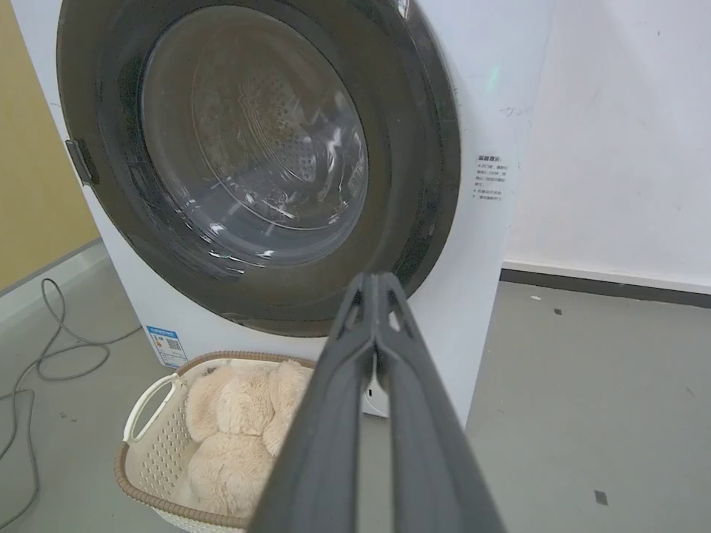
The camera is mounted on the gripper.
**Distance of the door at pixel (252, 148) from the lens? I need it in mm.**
Roughly 481 millimetres.

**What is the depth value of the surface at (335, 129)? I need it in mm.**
Close to 420 millimetres.

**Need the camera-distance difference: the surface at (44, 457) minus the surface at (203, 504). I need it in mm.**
It's 147 millimetres deeper.

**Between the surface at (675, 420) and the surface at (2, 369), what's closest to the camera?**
That would be the surface at (675, 420).

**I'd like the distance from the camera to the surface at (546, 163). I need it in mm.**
Around 804 millimetres.

